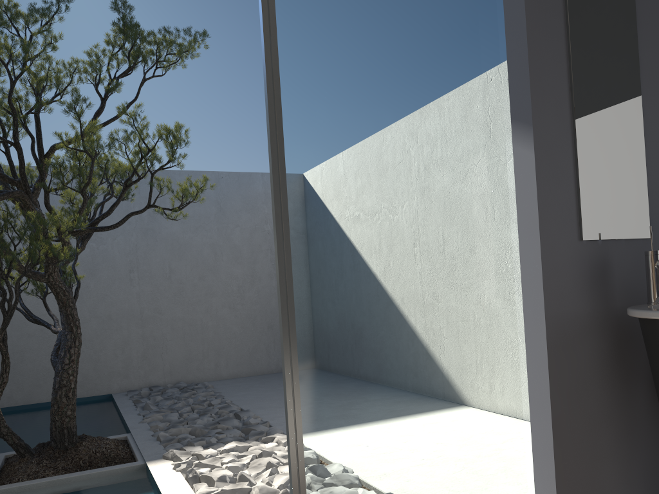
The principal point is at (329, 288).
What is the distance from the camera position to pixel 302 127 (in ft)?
5.54

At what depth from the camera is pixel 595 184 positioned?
2.02 metres

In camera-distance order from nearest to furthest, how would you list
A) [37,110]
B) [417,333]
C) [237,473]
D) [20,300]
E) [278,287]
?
[278,287], [417,333], [237,473], [37,110], [20,300]

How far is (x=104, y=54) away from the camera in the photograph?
3794mm

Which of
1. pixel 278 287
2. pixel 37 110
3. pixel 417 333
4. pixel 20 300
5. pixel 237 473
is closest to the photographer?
pixel 278 287

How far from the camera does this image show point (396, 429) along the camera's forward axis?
1.80 meters

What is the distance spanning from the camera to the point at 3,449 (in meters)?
4.71

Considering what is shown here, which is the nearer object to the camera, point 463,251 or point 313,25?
point 313,25

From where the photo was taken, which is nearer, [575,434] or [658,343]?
[658,343]

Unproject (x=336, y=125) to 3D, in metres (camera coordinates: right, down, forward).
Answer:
(0.02, -0.50, 1.74)

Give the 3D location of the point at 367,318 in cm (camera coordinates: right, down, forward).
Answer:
(12, 9, 176)

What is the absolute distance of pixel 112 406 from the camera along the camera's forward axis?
20.8 feet

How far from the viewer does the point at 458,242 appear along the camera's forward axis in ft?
6.29

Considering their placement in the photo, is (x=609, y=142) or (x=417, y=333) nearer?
(x=417, y=333)

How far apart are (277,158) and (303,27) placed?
413mm

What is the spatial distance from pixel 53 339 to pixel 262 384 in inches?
98.6

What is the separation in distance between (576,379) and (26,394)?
6359 millimetres

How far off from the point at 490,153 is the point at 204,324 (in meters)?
5.92

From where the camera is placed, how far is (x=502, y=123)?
6.60 feet

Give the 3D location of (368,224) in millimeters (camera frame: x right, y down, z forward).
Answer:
(121, -200, 1775)

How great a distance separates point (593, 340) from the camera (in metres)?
2.01

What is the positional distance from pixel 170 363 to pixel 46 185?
3.95m

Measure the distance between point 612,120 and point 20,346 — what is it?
6505mm
